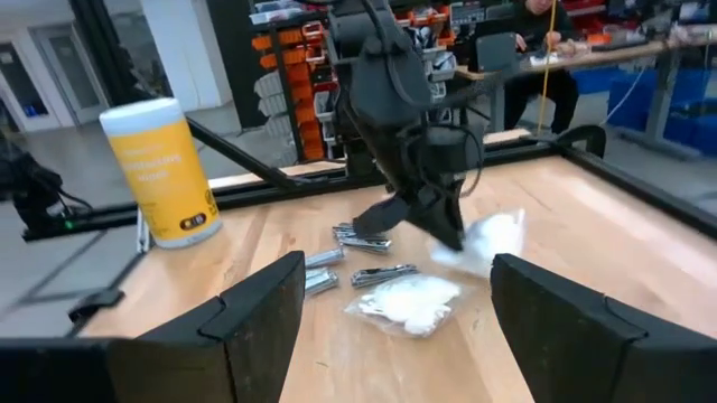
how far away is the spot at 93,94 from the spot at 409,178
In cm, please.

Straight line: 631.1 centimetres.

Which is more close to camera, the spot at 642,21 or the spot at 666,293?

The closer one is the spot at 666,293.

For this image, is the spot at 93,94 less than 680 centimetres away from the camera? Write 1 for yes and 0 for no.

1

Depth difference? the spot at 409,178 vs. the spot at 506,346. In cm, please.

4.8 centimetres more distance.

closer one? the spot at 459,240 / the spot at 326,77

The spot at 459,240, by the look of it.

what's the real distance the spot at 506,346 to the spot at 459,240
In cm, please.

That's roughly 11.6 centimetres.

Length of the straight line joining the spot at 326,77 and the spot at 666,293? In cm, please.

Roughly 244.8 centimetres.

